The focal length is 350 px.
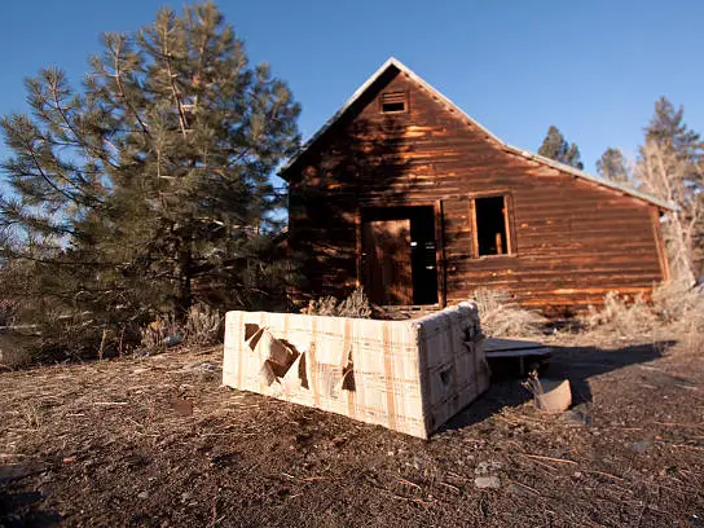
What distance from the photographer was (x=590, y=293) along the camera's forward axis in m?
8.57

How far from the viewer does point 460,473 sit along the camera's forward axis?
7.46ft

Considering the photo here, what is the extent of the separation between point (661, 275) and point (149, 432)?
1071 centimetres

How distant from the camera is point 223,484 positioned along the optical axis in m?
2.09

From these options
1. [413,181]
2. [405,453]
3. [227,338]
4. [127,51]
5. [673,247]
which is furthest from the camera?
[673,247]

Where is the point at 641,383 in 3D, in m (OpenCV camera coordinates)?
(3.35, 1.39, 4.03)

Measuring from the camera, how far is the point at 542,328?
832cm

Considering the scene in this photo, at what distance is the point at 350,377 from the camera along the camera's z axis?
9.72ft

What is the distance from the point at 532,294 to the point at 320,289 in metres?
5.30

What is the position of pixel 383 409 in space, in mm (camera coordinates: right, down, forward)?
(257, 1174, 2829)

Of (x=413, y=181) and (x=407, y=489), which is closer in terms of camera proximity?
(x=407, y=489)

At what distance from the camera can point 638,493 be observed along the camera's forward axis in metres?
2.00

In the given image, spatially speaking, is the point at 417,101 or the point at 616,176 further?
the point at 616,176

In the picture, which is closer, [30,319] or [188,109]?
[30,319]

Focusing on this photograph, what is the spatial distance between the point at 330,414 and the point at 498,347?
2521 millimetres

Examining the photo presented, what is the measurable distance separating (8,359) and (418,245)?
9.69 metres

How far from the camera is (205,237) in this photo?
6.96 meters

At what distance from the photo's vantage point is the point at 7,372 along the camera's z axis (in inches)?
200

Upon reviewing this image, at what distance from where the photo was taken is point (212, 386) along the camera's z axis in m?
3.95

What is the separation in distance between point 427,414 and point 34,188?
6966 millimetres

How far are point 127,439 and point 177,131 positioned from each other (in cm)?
638

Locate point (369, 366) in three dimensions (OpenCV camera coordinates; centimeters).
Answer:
(14, 83, 284)

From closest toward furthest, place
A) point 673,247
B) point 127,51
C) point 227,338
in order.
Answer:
point 227,338, point 127,51, point 673,247
